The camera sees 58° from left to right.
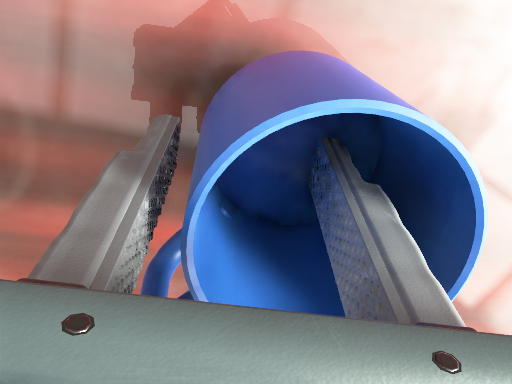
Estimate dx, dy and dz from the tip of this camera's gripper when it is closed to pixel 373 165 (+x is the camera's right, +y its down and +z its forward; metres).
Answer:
(0.058, 0.006, 0.006)

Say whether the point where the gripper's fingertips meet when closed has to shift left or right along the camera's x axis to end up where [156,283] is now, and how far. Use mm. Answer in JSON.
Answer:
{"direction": "left", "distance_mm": 35}

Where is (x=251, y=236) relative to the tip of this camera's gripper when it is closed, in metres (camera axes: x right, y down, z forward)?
(0.002, 0.038, -0.003)

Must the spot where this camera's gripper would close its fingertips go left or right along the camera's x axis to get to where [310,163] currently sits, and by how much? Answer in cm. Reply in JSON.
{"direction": "right", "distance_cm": 2.9}

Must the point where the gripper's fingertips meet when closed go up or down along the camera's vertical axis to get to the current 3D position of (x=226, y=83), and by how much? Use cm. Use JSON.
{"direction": "up", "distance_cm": 2.6}

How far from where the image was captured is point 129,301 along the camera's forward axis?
7.6 centimetres

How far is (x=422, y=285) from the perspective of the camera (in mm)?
112

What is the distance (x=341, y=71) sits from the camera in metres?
0.151

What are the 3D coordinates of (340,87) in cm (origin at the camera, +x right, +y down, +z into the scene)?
(2.3, -2.9, 12.7)

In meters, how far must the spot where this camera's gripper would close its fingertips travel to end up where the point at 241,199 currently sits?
0.023

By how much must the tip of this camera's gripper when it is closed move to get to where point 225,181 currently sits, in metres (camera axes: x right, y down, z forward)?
(-0.010, 0.013, 0.004)

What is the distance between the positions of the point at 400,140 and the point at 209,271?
9.1cm

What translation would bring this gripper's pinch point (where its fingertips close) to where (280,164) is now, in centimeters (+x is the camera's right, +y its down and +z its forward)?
(1.5, 0.6, 0.2)

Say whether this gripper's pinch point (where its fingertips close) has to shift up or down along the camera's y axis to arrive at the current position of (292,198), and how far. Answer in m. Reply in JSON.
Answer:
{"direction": "down", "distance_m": 0.021}

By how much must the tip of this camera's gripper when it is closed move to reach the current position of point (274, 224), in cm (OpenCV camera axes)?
(1.3, 3.4, 1.5)

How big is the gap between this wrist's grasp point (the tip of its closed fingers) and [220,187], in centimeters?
2.1

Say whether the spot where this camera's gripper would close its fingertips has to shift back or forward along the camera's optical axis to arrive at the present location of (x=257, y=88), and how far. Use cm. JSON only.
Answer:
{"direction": "back", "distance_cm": 5.9}

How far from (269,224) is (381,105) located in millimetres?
115

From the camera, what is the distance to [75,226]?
0.112 metres

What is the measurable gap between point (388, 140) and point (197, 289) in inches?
4.29
